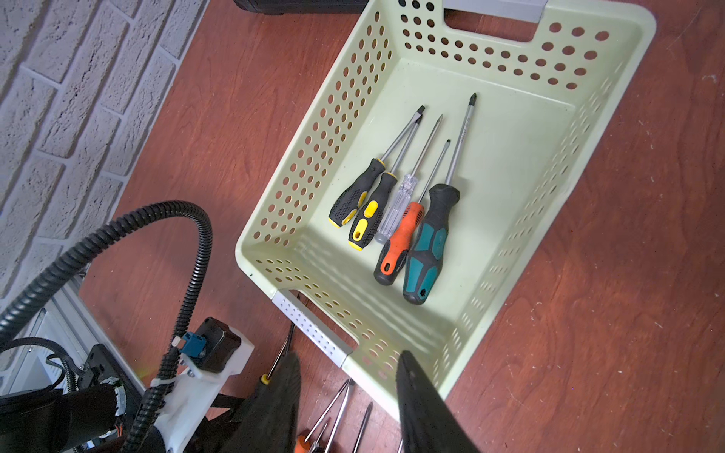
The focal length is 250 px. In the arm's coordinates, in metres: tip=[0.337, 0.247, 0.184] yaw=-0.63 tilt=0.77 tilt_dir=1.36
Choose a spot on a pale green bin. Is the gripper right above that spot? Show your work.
Pale green bin: pixel (611, 98)
Spot straight below the gripper: (418, 317)
Gap right in the image ~ 0.137 m
Gap up in the image ~ 0.136 m
Image right, in the arm's axes = (cos(yaw), sin(yaw)) = (cos(-0.63), sin(-0.63)) = (0.808, -0.589)
Image up, in the arm's axes = (-sin(yaw), cos(yaw)) = (0.589, 0.808)
Move = gap right * image right + gap up * image up = 0.137 * (0.808, -0.589) + 0.136 * (0.589, 0.808) = (0.191, 0.029) m
Goal = tip + move = (0.337, 0.247) + (0.191, 0.029) = (0.528, 0.276) m
Length of the move = sqrt(0.191**2 + 0.029**2) = 0.193 m
Lined up (within 0.02 m)? 0.193 >= 0.02, so no
